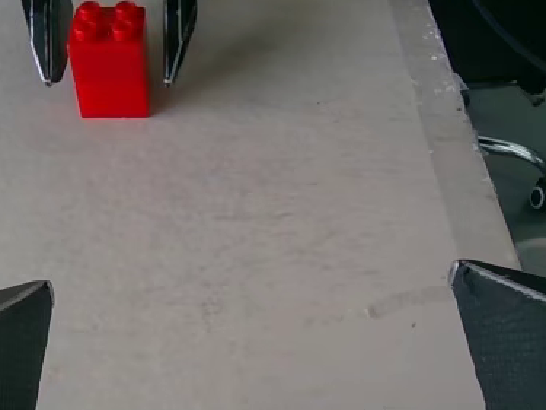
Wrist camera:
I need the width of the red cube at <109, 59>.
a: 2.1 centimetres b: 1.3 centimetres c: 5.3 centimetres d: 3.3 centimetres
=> d
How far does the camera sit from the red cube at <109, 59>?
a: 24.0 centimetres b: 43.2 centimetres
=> a
